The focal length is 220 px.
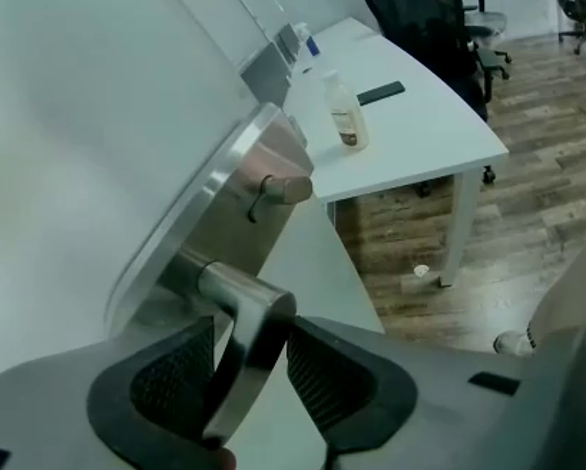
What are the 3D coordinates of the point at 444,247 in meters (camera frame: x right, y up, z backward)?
(0.737, -0.069, -0.985)

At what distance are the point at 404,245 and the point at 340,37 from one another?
4.692 ft

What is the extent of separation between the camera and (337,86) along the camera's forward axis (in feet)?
1.29

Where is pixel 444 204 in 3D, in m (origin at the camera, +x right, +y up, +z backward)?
(0.825, 0.149, -1.086)

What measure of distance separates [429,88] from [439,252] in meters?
0.75

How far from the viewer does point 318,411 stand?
0.255 feet

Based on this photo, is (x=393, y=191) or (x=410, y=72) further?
(x=393, y=191)

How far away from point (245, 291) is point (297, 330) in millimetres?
26

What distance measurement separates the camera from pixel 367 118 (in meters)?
0.55

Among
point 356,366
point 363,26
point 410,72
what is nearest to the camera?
point 356,366

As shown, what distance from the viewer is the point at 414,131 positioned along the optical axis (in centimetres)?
45.5

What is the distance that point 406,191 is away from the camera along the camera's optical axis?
4.050 feet

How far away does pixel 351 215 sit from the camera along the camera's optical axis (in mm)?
1321

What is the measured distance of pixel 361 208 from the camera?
1.31m

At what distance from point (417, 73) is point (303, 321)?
0.84 m

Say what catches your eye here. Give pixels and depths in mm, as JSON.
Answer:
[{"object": "brushed steel lever handle", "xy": [237, 295], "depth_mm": 85}]

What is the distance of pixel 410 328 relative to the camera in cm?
88.3

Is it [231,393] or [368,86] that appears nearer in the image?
[231,393]
